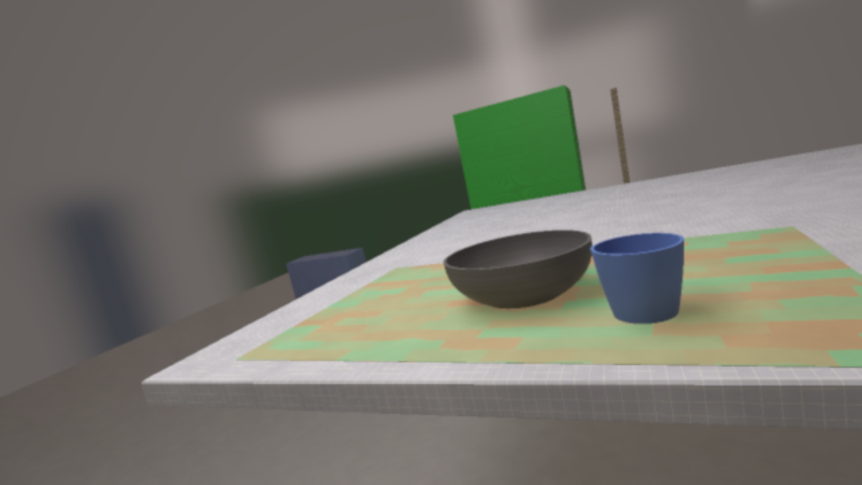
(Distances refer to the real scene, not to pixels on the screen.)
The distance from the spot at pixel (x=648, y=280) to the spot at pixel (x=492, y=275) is 131 mm.
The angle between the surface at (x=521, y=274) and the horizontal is 84°.
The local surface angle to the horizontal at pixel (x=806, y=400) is 90°.
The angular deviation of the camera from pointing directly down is 81°.
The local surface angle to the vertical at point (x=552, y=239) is 7°.
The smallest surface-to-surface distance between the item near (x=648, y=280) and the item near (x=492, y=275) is 25 mm.
